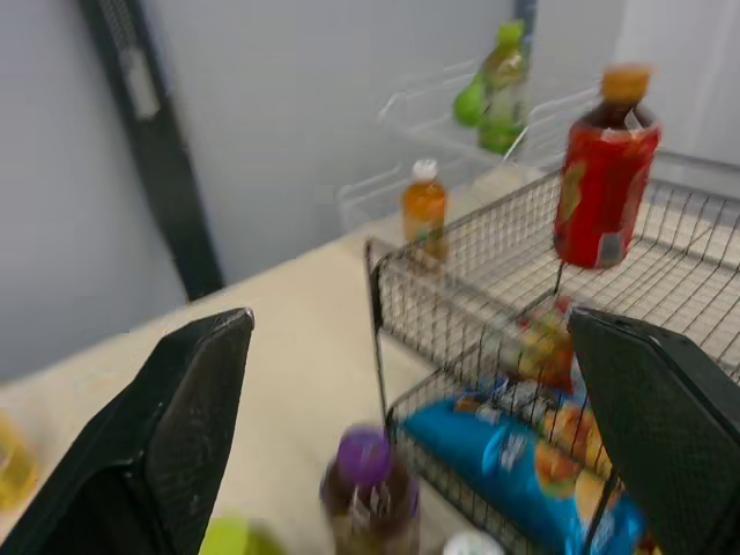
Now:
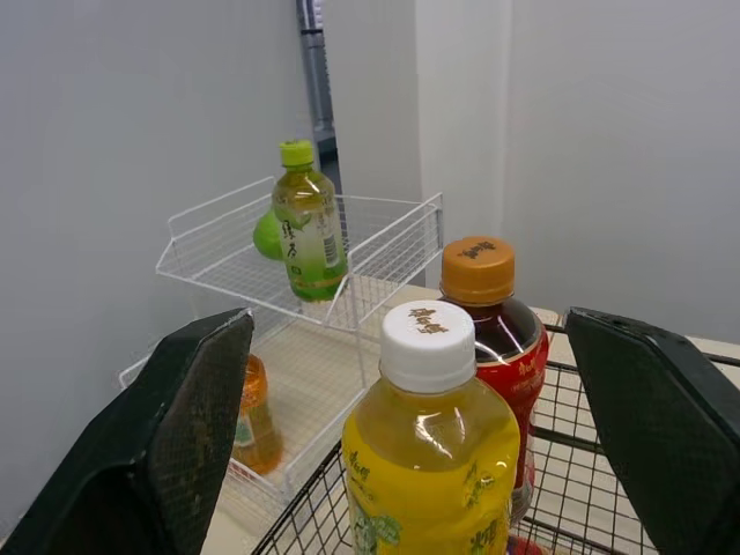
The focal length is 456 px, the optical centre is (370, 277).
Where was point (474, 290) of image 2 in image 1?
[619, 90]
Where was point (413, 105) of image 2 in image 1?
[620, 9]
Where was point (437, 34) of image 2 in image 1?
out of view
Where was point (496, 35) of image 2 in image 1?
out of view
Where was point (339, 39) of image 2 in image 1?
out of view
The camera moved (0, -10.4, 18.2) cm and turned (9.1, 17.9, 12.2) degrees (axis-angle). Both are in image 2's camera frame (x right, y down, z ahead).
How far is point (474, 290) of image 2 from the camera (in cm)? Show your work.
In image 1: (619, 90)
Lens distortion: small
With the camera's turn undone = (619, 90) rotated by (-9.1, -17.9, -12.2) degrees = (419, 156)
Parallax in y = 156 - 290 = -134 px
Pixels from centre = 156 - 277 = -121 px
Depth = (focal length * move down - pixels from centre * move ahead) / parallax = (456 * (-10.4) - (-121) * 18.2) / (-134) = (-4742.4 - (-2202.2)) / (-134) = -2540.2 / (-134) = 19.0 cm
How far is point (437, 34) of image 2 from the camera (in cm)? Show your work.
In image 1: out of view, so can't triangulate
Depth ≈ 82.9 cm
